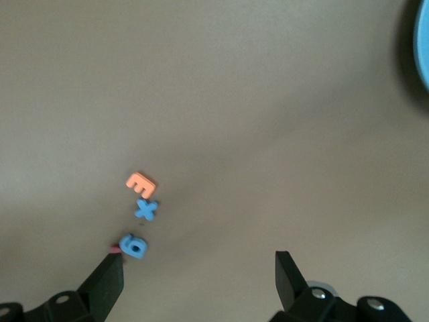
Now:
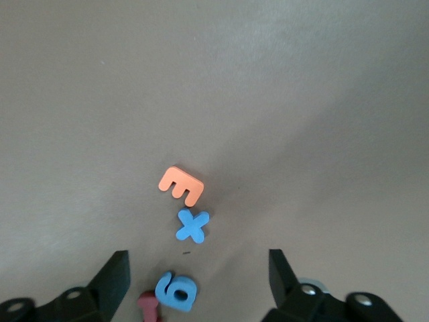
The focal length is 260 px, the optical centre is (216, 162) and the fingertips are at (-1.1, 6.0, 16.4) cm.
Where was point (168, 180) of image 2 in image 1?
[132, 181]
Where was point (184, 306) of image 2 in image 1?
[138, 255]
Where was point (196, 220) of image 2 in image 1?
[148, 206]
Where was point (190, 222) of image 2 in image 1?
[144, 207]
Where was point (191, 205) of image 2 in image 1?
[146, 198]
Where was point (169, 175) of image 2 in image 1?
[133, 178]
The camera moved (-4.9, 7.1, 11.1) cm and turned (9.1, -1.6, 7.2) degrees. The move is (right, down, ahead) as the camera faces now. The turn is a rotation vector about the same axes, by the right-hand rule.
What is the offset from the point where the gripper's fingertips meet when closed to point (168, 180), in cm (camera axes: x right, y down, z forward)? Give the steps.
In image 1: (132, 181)
Lens distortion: small
Corrected for the turn = (132, 181) rotated by (-9.1, 1.6, -7.2) degrees = (143, 233)
Shift in y = 233 - 180 = 53 px
Pixels from centre = 233 - 162 = 71 px
Depth = (focal length * move down - pixels from centre * move ahead) / shift = (260 * 7.1 - 71 * 11.1) / 53 = (1846 - 788.1) / 53 = 1057.9 / 53 = 20.0 cm
Right of the camera = (x - centre x) * depth / focal length = (168 - 216) * 20.0 / 260 = -3.7 cm
Down from the camera = (y - centre y) * depth / focal length = (180 - 162) * 20.0 / 260 = 1.4 cm
Offset = (right, down, depth) - fingertips = (-3.7, 1.4, 20.0) - (-1.1, 6.0, 16.4) = (-2.6, -4.6, 3.6) cm
Between the fingers? no
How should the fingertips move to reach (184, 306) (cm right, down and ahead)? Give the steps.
In image 1: (138, 255)
Lens distortion: small
Corrected for the turn = (138, 255) rotated by (-9.1, 1.6, -7.2) degrees = (156, 313)
Shift in x = 156 - 184 = -28 px
Pixels from centre = 156 - 216 = -60 px
Depth = (focal length * move right - pixels from centre * move ahead) / shift = (260 * (-4.9) - (-60) * 11.1) / (-28) = (-1274 - (-666)) / (-28) = -608 / (-28) = 21.7 cm
Right of the camera = (x - centre x) * depth / focal length = (184 - 216) * 21.7 / 260 = -2.7 cm
Down from the camera = (y - centre y) * depth / focal length = (306 - 162) * 21.7 / 260 = 12.0 cm
Offset = (right, down, depth) - fingertips = (-2.7, 12.0, 21.7) - (-1.1, 6.0, 16.4) = (-1.6, 6.0, 5.3) cm
Between the fingers? no
